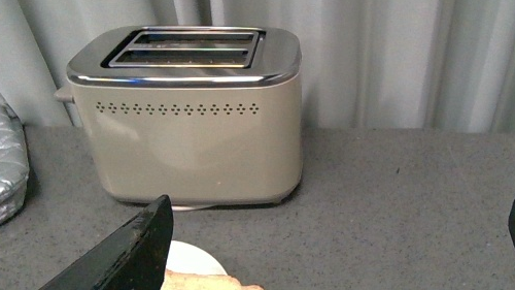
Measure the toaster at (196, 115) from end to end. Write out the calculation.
Physical size ≈ 23.8 cm
Opposite edges: (81, 117), (300, 114)
Size in the image = √((300 − 81)² + (117 − 114)²) = 219 px
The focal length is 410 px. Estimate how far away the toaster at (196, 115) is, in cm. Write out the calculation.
Depth = focal length × physical size ÷ size in the image = 410 × 23.8 ÷ 219 = 44.6 cm
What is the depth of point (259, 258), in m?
0.440
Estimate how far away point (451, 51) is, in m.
0.634
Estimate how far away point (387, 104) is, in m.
0.667
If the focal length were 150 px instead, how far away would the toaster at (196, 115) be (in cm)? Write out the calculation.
Depth = focal length × physical size ÷ size in the image = 150 × 23.8 ÷ 219 = 16.3 cm
